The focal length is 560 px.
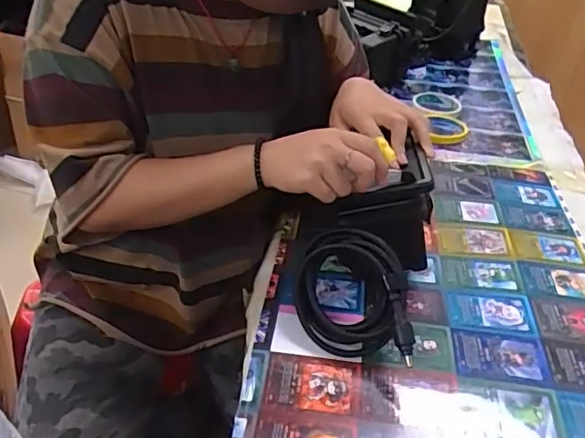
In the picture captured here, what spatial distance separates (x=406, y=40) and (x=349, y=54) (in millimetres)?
351

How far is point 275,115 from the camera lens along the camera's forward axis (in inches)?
27.37

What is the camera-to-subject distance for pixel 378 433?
1.614 ft

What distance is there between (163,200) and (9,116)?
161.9 cm

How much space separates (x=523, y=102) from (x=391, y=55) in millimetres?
264

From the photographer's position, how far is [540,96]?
107.9 cm

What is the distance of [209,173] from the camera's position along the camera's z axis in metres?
0.576

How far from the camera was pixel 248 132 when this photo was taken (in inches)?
26.70

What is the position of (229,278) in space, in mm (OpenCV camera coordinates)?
(-88, 82, 772)

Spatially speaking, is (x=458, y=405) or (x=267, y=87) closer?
(x=458, y=405)

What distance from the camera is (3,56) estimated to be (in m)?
1.796

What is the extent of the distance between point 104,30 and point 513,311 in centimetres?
52.1

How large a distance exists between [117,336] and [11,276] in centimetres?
142.4

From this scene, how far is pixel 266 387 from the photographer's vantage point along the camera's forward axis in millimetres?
528

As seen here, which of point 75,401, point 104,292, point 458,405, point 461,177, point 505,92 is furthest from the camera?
point 505,92

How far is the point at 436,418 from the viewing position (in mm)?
501

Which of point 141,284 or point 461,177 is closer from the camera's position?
point 141,284

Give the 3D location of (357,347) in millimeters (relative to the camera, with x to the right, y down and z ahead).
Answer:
(63, 126, 544)

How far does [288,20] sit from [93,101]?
0.239m

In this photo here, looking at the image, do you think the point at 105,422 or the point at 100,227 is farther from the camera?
the point at 105,422

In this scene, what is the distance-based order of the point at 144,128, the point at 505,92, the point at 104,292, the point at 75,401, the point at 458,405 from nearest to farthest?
the point at 458,405 → the point at 144,128 → the point at 75,401 → the point at 104,292 → the point at 505,92

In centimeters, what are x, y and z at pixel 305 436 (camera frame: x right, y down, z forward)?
(1.1, 19.1, 48.9)

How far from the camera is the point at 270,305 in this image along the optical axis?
608mm
